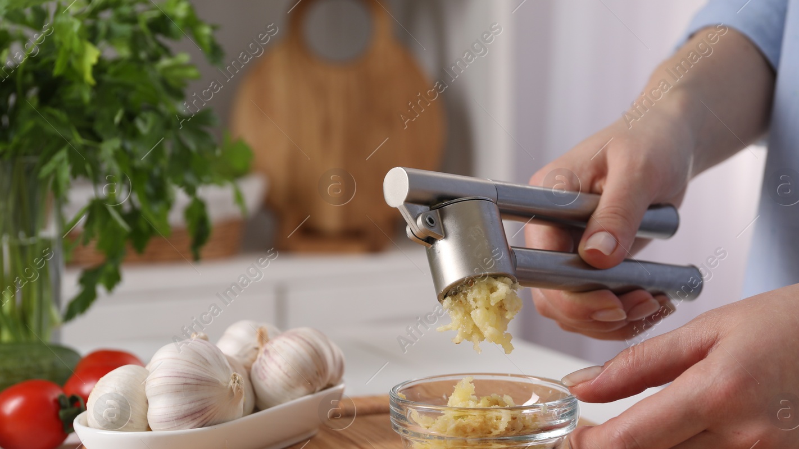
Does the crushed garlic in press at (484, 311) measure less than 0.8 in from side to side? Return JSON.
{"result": false}

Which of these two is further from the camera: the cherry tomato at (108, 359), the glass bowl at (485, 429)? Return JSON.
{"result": "cherry tomato"}

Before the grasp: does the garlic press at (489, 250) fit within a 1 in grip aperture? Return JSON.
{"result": false}

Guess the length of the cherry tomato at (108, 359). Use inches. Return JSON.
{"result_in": 1.5}

